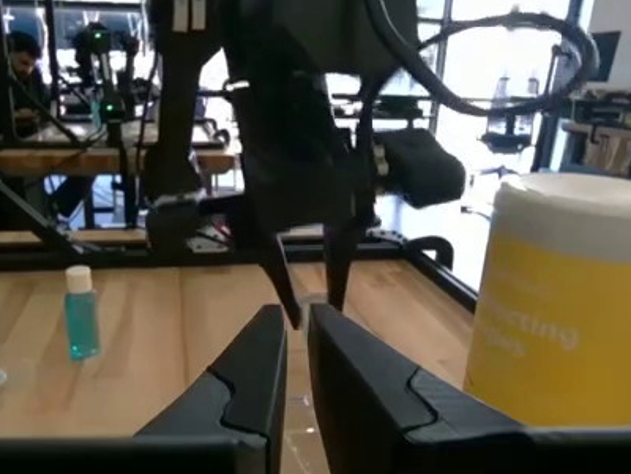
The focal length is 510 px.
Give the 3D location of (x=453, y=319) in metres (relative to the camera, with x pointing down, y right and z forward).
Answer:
(0.098, 0.161, 0.626)

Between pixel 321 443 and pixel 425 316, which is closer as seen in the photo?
pixel 321 443

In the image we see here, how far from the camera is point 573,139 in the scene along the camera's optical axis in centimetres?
389.8

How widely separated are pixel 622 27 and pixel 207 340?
4372 millimetres

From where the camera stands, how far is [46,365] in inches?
18.14

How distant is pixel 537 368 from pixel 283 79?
0.720ft

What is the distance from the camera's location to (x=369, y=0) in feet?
0.670

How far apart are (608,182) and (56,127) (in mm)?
1885

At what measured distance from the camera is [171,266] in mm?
722

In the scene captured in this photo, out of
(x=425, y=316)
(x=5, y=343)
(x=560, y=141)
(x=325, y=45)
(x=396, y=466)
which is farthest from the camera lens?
(x=560, y=141)

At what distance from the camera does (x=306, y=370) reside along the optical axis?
49.3 centimetres

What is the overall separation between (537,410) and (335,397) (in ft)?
0.896

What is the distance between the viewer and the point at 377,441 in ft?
0.228

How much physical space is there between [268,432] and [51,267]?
2.348ft

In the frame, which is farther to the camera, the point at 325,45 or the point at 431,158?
the point at 431,158

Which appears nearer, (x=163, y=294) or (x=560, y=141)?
(x=163, y=294)

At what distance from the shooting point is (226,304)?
0.620 m

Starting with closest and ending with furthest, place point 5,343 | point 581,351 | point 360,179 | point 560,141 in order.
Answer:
1. point 360,179
2. point 581,351
3. point 5,343
4. point 560,141

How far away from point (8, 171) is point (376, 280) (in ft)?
4.458

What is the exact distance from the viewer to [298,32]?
199 mm

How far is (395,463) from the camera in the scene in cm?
6.4

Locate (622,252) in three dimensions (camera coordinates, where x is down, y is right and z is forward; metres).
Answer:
(0.008, 0.157, 0.282)

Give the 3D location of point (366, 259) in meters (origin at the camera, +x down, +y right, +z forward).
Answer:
(0.035, 0.076, 0.801)
